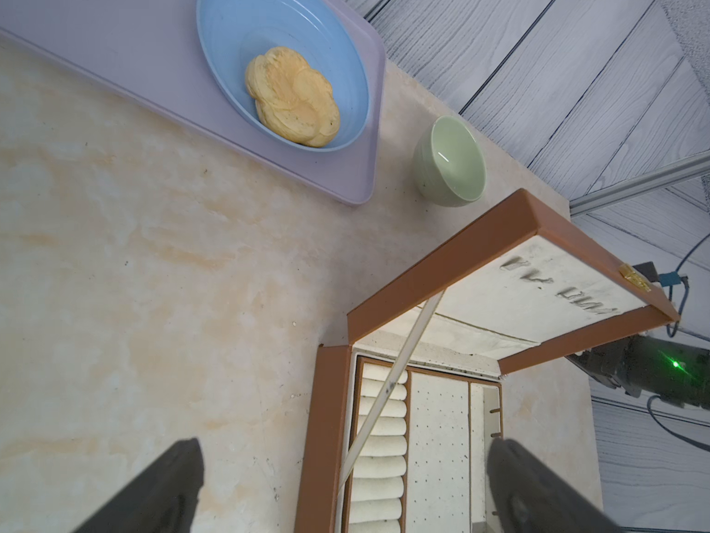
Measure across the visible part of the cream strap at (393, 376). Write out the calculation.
Actual size ≈ 15.2 cm
Edge pixels: (340, 478), (437, 293)
Size in the image = √((437 − 340)² + (478 − 293)²) = 209 px
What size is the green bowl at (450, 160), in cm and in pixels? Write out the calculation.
Actual size ≈ 11.9 cm
Edge pixels: (449, 115), (449, 206)
Size in the image = 206 − 115 = 91 px
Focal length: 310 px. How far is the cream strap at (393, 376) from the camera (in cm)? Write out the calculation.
Distance from the camera = focal length × actual size / size in the image = 310 × 15.2 / 209 = 22.5 cm
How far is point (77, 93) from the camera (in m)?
0.237
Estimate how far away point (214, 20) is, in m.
0.297
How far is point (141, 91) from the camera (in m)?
0.260
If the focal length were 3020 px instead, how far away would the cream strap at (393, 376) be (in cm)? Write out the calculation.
Distance from the camera = focal length × actual size / size in the image = 3020 × 15.2 / 209 = 219.6 cm
